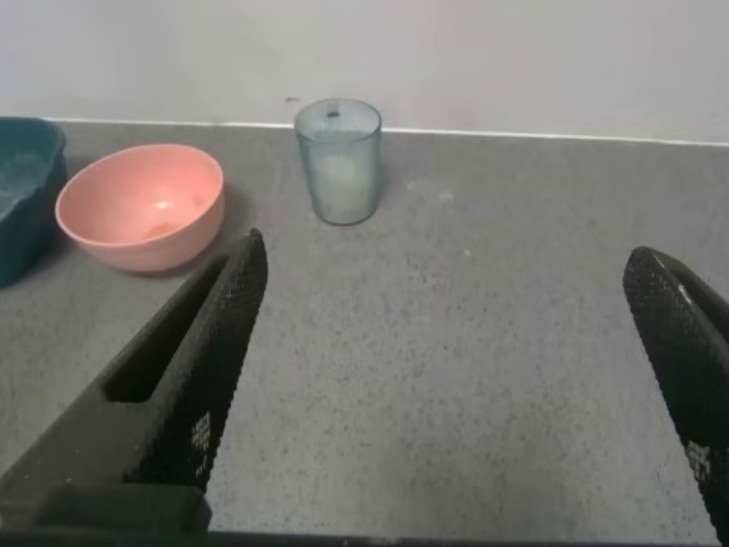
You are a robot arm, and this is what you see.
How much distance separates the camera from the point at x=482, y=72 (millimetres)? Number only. 598
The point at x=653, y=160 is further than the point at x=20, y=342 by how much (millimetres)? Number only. 149
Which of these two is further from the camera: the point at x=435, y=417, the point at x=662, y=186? point at x=662, y=186
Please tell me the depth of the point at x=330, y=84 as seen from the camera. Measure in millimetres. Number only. 631
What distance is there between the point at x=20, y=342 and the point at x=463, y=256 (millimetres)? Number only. 414
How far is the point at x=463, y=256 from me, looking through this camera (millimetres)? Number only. 501
